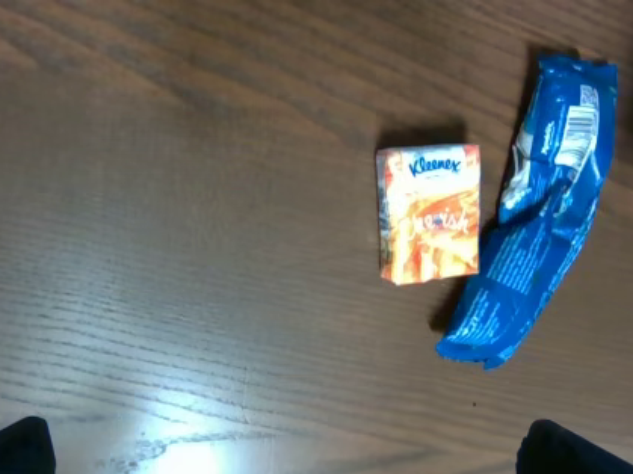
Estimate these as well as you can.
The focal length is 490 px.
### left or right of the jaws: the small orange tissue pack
Right

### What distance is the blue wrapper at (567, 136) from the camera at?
272 mm

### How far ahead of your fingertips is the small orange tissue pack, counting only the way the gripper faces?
186 mm

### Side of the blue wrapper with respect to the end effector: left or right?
Right

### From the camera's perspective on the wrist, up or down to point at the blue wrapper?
Up

